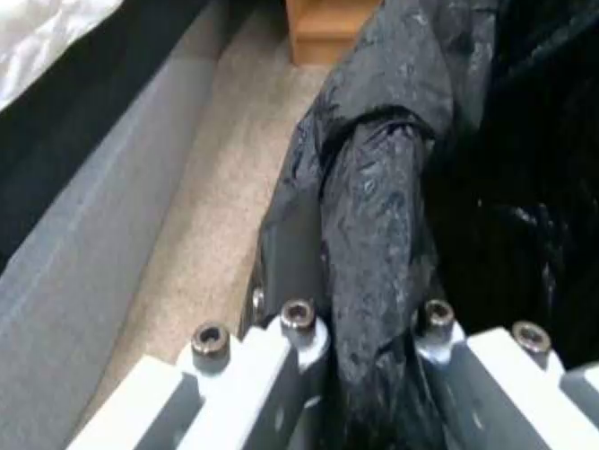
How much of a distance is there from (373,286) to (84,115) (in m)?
0.58

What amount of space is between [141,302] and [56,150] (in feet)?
0.74

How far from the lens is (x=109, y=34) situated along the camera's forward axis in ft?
1.95

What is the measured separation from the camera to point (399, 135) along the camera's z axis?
113 mm

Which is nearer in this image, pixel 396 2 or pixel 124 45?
pixel 396 2

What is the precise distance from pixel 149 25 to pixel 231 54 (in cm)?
45.5

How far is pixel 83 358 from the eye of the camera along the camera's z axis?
57.4 centimetres

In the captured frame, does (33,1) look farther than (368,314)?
Yes

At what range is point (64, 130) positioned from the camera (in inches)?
21.37

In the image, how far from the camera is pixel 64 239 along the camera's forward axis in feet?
1.74

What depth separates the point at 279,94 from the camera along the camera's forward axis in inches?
38.30

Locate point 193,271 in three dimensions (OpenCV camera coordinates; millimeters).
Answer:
(-172, 56, 709)

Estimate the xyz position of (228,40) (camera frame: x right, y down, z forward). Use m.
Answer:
(-0.191, -0.369, 1.162)

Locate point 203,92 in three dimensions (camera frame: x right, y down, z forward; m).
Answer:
(-0.216, -0.223, 0.972)

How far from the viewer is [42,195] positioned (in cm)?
52.6

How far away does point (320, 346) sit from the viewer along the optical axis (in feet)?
0.31

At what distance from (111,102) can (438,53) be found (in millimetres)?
589

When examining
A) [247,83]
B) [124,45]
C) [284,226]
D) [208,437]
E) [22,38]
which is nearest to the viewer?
[208,437]

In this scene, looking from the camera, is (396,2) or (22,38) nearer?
(396,2)

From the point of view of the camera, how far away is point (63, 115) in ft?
1.77

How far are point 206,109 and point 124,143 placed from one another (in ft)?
1.18

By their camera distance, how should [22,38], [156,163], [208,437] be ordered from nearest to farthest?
[208,437] < [22,38] < [156,163]

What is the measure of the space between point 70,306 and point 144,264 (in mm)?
174
